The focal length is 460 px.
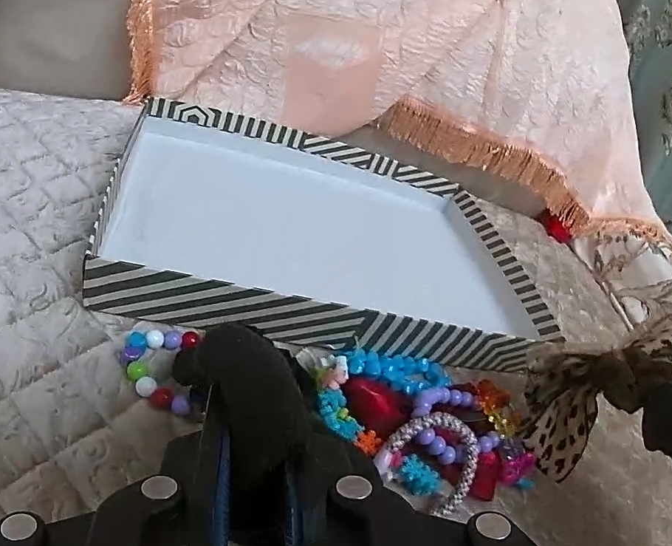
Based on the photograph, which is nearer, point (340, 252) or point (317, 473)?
point (317, 473)

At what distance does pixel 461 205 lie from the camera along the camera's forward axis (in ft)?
1.540

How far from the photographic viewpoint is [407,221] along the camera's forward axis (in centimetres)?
43.2

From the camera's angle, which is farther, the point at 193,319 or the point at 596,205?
the point at 596,205

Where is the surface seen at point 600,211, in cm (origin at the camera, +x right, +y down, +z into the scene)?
(47.3, -11.0, 70.3)

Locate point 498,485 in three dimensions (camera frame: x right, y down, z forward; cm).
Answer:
(9.8, 11.8, 23.1)

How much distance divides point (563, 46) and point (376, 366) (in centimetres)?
57.0

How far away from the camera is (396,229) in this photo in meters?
0.411

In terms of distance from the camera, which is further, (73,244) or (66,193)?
(66,193)

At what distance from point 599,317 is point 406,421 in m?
0.402

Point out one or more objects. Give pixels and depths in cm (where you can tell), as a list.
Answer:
- black fabric hair tie (258, 394)
- striped box (228, 298): 21.4 cm

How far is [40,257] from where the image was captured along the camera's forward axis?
22.0 cm

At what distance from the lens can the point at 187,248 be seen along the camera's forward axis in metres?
0.270

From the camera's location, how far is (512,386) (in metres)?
0.311

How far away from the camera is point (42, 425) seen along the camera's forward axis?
0.494ft

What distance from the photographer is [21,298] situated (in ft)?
0.631

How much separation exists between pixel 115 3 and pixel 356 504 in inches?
20.26

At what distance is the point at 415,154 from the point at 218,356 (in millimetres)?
498
